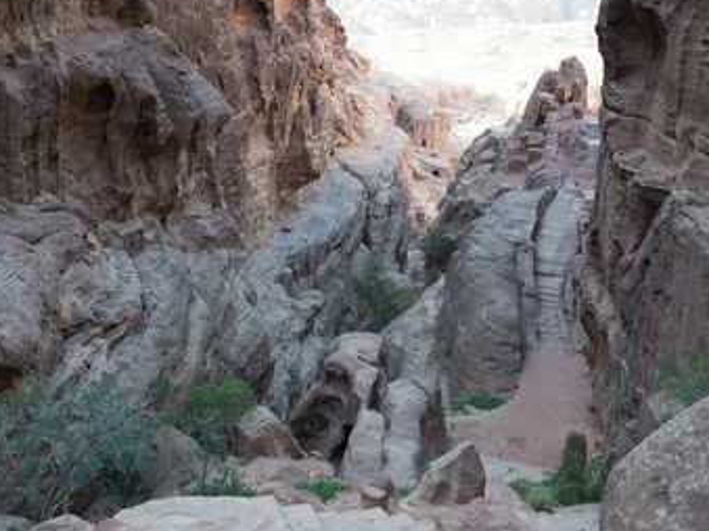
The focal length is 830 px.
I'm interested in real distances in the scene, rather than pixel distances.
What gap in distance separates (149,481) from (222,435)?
354cm

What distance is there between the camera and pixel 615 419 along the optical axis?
19.3 meters

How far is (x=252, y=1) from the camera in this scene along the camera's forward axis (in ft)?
102

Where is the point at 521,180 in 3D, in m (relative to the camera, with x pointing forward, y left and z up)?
(42.29, -8.26, 4.21)

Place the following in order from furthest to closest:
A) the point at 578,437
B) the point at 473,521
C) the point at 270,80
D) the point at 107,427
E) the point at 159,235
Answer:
the point at 270,80
the point at 159,235
the point at 578,437
the point at 107,427
the point at 473,521

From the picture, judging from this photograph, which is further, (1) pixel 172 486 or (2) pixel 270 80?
(2) pixel 270 80

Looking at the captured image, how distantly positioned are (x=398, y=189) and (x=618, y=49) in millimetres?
23563

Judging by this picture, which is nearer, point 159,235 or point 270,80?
point 159,235

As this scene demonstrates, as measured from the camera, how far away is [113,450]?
42.8 ft

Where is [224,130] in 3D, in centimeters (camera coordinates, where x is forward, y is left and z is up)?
(2764, 438, 453)

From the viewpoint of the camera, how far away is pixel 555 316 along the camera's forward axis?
2950cm

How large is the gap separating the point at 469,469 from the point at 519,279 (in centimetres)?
1844

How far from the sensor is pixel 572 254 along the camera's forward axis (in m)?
32.5

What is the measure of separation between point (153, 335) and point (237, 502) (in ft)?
27.5

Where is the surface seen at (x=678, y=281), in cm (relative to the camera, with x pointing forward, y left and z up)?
(1637, -614, -31)

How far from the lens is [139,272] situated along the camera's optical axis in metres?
20.4

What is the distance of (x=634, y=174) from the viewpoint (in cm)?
1994

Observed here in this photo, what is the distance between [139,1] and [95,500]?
46.6ft

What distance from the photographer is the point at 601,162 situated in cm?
2500

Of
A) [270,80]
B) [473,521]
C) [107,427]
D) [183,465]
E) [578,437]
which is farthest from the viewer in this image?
[270,80]

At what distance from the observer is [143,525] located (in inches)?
371

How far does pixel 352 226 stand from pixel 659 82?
2009cm
